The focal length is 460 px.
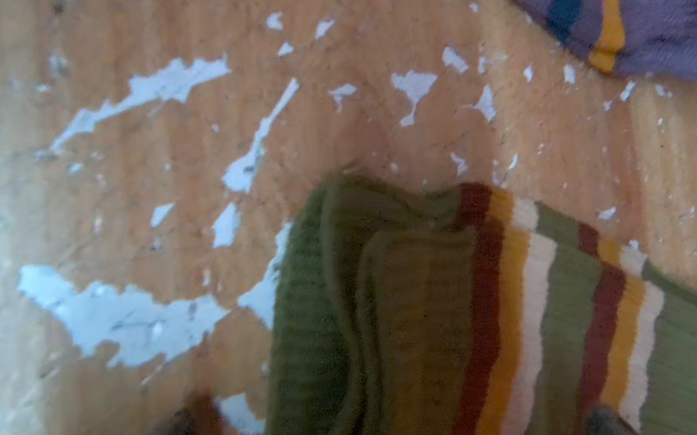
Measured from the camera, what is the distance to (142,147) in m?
0.101

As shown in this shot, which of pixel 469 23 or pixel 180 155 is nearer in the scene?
pixel 180 155

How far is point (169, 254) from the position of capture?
10.4cm

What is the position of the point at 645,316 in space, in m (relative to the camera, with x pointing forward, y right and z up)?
(0.139, 0.094, -0.029)

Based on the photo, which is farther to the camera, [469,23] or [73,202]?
[469,23]

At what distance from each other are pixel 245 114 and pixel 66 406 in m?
0.066

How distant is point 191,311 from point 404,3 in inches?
3.52

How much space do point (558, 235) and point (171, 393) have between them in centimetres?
10.9

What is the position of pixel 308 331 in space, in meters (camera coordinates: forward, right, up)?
(0.107, -0.008, -0.024)

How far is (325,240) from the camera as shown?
0.104m

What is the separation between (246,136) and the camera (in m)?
0.108

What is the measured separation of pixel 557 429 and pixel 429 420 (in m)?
0.044

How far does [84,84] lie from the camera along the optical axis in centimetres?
9.7

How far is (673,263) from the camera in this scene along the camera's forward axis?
0.517 ft

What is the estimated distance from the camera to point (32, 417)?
0.098m

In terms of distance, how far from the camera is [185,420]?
96 millimetres

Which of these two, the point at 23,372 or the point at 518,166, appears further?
the point at 518,166

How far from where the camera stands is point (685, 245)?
159 mm

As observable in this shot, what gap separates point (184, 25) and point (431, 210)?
0.072 metres

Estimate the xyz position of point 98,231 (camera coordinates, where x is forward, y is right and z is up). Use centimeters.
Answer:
(10.0, -5.1, -0.2)
